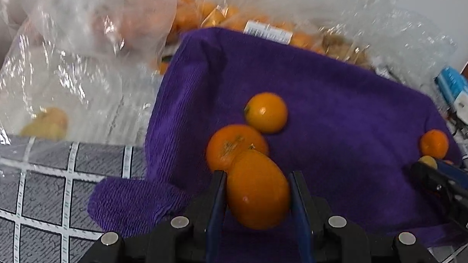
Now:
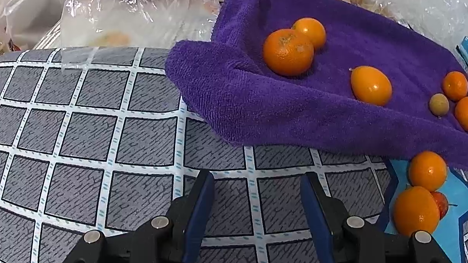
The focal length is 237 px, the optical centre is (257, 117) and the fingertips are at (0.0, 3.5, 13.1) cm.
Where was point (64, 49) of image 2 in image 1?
[1, 139]
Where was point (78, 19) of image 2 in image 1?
[11, 97]
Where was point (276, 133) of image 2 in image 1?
out of view
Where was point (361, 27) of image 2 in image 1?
[333, 81]
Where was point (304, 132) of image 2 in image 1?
out of view
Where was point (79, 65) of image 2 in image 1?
[17, 163]
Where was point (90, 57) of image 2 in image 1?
[26, 153]
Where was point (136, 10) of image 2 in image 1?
[71, 82]
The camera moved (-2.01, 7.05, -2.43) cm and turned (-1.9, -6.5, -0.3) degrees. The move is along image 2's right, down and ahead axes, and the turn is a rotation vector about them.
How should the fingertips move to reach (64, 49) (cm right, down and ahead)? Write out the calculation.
Same point in image 1: (1, 139)
Lens distortion: too large to triangulate
Estimated depth ≈ 14.8 cm
Right of the camera ≈ -16.8 cm
Down from the camera ≈ -5.9 cm
From the fingertips = (right, down, depth) - fingertips = (-16.8, -5.9, 14.8) - (0.0, 3.5, 13.1) = (-16.8, -9.4, 1.7) cm
Between the fingers? no
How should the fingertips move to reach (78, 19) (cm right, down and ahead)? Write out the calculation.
Same point in image 1: (11, 97)
Lens distortion: too large to triangulate
Estimated depth ≈ 16.2 cm
Right of the camera ≈ -17.0 cm
Down from the camera ≈ -9.3 cm
From the fingertips = (right, down, depth) - fingertips = (-17.0, -9.3, 16.2) - (0.0, 3.5, 13.1) = (-17.0, -12.8, 3.1) cm
Between the fingers? no
